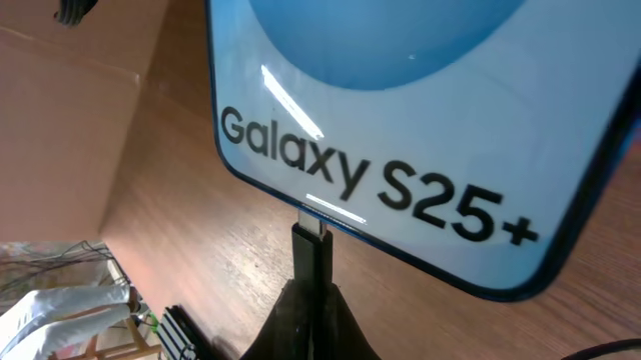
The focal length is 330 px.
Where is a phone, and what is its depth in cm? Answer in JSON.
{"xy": [424, 116], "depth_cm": 4.8}
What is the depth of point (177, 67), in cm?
64.3
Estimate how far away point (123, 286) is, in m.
1.608
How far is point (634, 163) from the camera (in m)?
0.249
